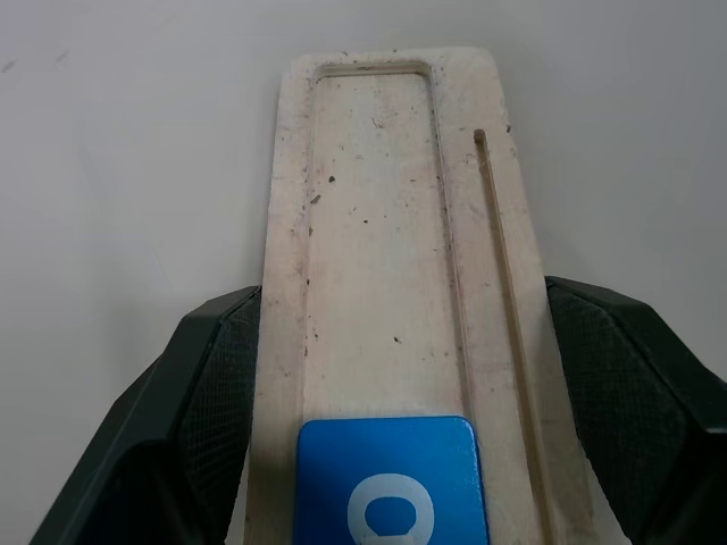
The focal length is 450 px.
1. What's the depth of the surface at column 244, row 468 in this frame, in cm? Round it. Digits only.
9
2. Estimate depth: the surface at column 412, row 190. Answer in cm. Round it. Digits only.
11
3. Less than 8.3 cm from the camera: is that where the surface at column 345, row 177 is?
No
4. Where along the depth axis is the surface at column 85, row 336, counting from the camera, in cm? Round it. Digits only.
10
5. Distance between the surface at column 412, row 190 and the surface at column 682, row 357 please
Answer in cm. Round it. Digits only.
7
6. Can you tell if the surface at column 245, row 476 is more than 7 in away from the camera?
No
